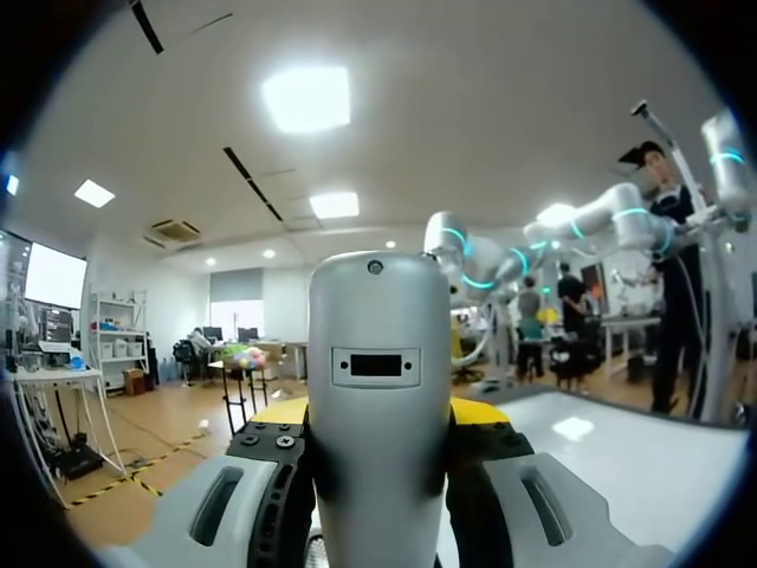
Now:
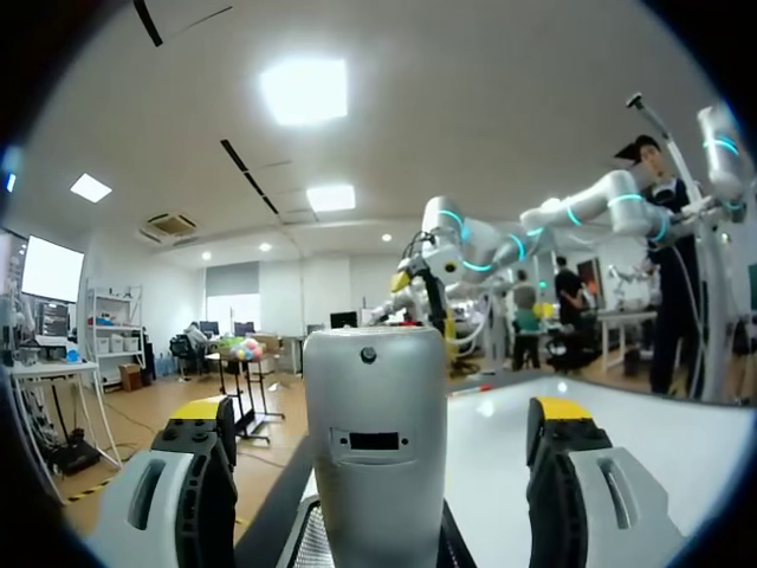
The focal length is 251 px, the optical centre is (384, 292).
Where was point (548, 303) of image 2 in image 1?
[552, 309]
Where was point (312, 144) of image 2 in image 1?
[315, 152]
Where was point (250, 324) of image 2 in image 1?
[253, 330]
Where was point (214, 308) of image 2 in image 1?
[218, 313]
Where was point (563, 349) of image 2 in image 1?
[567, 356]
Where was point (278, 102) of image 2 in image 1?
[280, 110]
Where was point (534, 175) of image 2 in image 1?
[537, 181]
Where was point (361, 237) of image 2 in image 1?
[365, 243]
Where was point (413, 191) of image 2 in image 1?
[416, 197]
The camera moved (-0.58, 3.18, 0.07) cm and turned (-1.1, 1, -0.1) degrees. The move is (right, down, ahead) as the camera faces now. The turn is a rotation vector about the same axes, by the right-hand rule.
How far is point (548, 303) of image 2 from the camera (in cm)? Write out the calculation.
In image 1: (552, 309)
Lens distortion: too large to triangulate
Depth ≈ 414.2 cm
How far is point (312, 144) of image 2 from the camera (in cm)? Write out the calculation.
In image 1: (315, 152)
Lens distortion: too large to triangulate
Depth ≈ 208.5 cm
